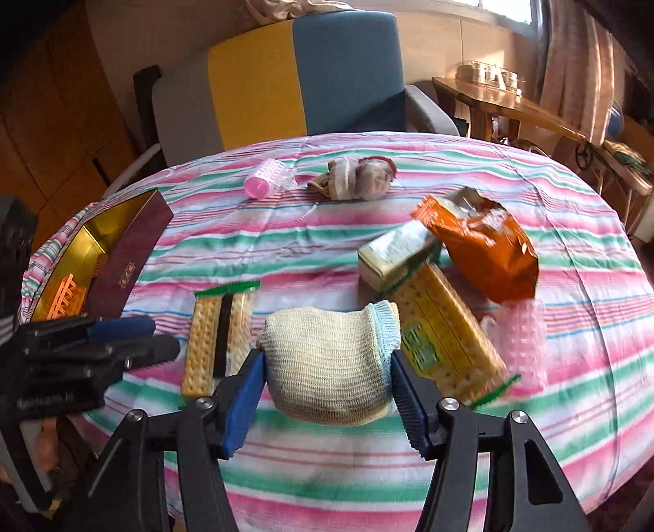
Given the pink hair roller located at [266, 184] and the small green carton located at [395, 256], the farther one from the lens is the pink hair roller.
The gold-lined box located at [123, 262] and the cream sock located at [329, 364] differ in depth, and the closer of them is the cream sock.
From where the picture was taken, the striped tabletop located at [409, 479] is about 11.1 centimeters away.
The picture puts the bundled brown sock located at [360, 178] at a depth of 24.7 centimeters.
